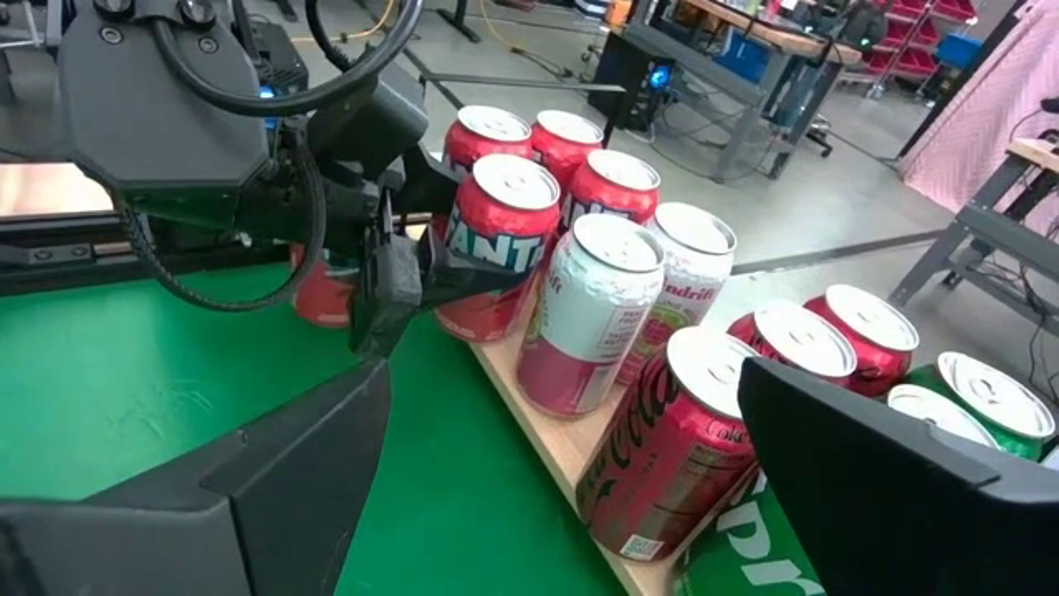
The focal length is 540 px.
Would a 0.04 metres slot accommodate the silver-and-red can at [670, 461] widthwise? Answer yes or no.
Answer: no
Figure out the length of the silver-and-red can at [670, 461]. Report lengths in meters. No need to be exact. Leave out the unit.
Answer: 0.13
Of the red-orange canned beverage at [781, 330] and the silver-and-red can at [670, 461], which one is farther from the camera?
Answer: red-orange canned beverage
I want to know how far the red can at [505, 209] is from the camera. Report lengths in meters. No need to be exact. Leave out the unit.
Answer: 0.31
